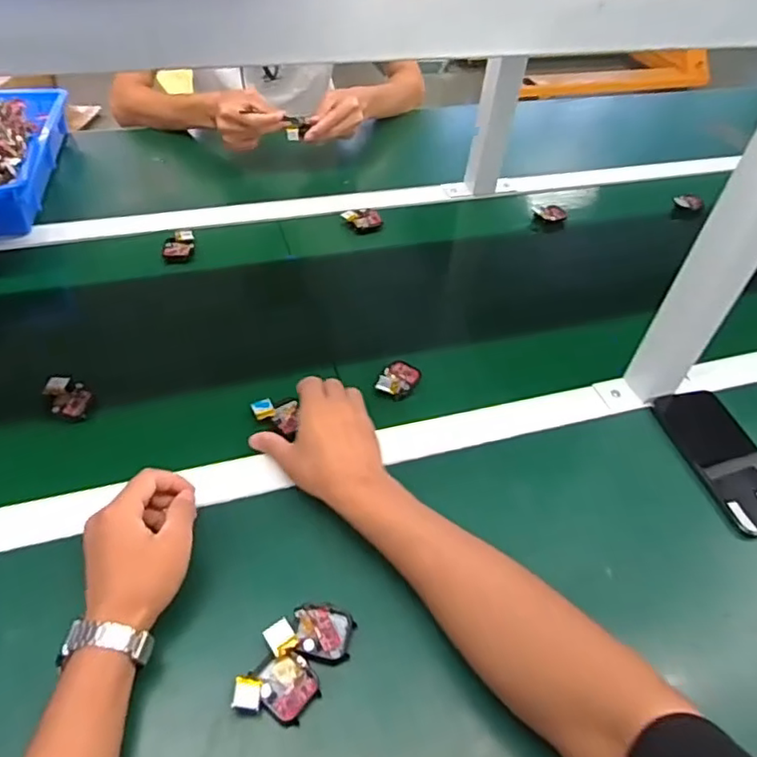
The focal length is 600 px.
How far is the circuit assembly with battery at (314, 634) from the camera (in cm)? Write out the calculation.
Endpoints: (262, 633), (349, 643)
True span ~ 6.7 cm
Span in pixels = sqrt((349 - 262)**2 + (643 - 633)**2) = 88 px
Distance = focal length * true span / span in pixels = 600 * 6.7 / 88 = 45.7 cm
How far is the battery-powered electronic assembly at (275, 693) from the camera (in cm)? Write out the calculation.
Endpoints: (233, 689), (320, 689)
True span ~ 6.2 cm
Span in pixels = 320 - 233 = 87 px
Distance = focal length * true span / span in pixels = 600 * 6.2 / 87 = 42.8 cm
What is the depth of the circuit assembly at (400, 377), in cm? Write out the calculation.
Endpoints: (408, 363), (388, 397)
True span ~ 4.4 cm
Span in pixels = sqrt((408 - 388)**2 + (397 - 363)**2) = 39 px
Distance = focal length * true span / span in pixels = 600 * 4.4 / 39 = 67.7 cm
